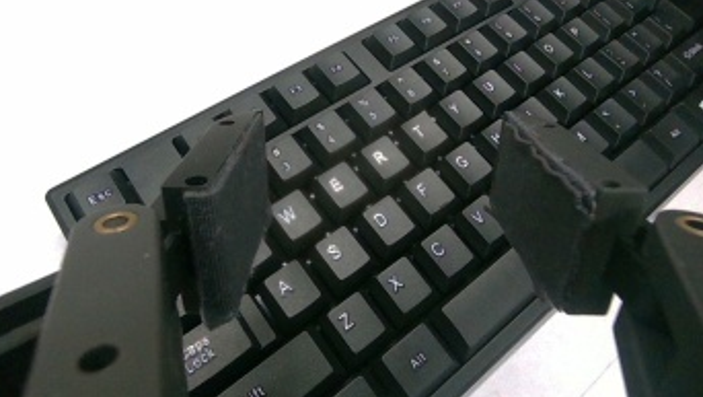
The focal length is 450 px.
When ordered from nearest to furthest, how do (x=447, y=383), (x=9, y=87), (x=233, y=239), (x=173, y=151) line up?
(x=233, y=239) < (x=447, y=383) < (x=173, y=151) < (x=9, y=87)

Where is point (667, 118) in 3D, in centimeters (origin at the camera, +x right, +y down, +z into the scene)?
(12.8, -3.3, 17.8)

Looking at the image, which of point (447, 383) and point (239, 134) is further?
point (447, 383)

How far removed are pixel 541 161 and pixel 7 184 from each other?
0.177m

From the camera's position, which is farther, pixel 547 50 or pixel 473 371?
pixel 547 50

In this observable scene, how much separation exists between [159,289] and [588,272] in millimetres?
71

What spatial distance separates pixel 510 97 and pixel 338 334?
11.2 centimetres

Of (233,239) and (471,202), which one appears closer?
(233,239)

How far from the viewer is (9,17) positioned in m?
0.192

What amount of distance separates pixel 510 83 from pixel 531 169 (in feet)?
0.340

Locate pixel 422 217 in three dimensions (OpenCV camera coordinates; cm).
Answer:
(2.4, 0.6, 15.1)

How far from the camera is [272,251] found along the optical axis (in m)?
0.138

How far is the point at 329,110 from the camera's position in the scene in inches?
6.51

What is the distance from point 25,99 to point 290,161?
115mm

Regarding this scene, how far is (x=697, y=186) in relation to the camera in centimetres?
18.9

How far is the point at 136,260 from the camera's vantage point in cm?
6.7

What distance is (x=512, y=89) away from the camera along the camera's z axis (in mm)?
175

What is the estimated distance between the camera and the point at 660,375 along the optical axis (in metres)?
0.062

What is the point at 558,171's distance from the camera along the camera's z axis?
8.3cm

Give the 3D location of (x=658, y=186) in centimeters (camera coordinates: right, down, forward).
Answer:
(11.8, -0.5, 17.0)

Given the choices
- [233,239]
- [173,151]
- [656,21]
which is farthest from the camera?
[656,21]

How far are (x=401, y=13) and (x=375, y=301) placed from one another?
124mm

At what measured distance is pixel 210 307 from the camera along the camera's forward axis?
0.083 metres
